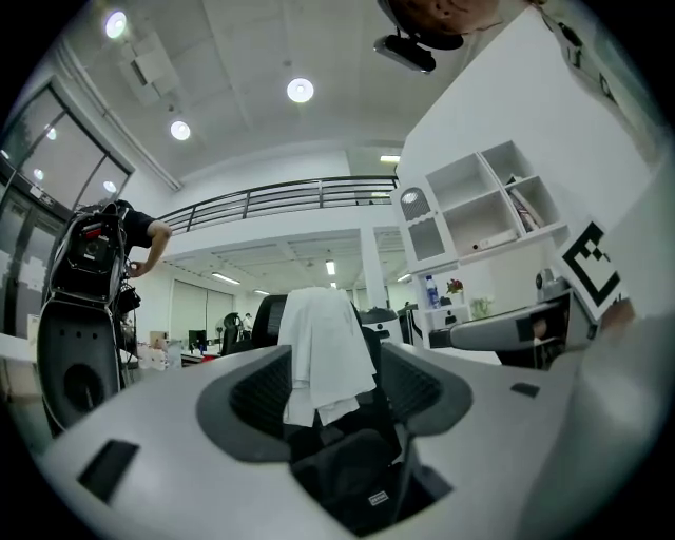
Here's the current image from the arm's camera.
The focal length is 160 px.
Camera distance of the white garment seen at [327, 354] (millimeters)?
Roughly 400 mm from the viewpoint.
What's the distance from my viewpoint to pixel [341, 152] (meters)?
3.394 m.
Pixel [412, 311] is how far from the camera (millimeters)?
Maybe 1690 mm.
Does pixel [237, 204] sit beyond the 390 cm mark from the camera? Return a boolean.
false
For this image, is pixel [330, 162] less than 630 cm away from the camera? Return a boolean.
true
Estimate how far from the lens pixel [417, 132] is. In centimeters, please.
Roughly 183.0 cm.
